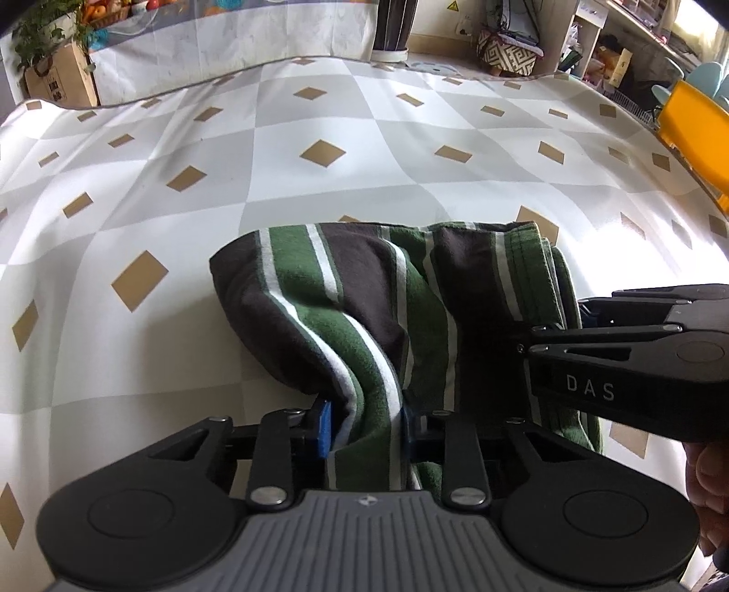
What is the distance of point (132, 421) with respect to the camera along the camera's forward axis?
0.540 ft

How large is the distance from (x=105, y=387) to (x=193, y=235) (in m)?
0.139

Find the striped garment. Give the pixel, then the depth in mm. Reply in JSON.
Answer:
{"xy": [364, 296], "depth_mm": 163}

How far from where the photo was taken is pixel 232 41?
3.146 feet

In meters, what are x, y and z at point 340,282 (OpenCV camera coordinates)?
(-0.013, -0.016, 0.161)

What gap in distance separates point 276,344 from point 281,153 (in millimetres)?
311

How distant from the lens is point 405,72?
0.608 metres

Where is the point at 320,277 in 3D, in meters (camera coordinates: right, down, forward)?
(-0.022, -0.018, 0.158)

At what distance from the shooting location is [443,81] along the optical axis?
626mm

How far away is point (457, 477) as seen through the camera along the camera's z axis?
2.62 inches

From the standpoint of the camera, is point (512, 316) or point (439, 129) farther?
point (439, 129)

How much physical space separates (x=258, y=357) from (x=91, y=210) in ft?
1.161

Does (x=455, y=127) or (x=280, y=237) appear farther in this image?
(x=455, y=127)

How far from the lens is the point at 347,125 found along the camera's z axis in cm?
41.1

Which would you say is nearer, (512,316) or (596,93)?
(512,316)

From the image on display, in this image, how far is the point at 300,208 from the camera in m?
0.271

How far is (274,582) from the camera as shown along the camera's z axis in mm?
38

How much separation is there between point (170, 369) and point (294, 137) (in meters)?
0.331

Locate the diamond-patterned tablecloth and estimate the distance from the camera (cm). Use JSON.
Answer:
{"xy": [318, 181], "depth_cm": 33.7}
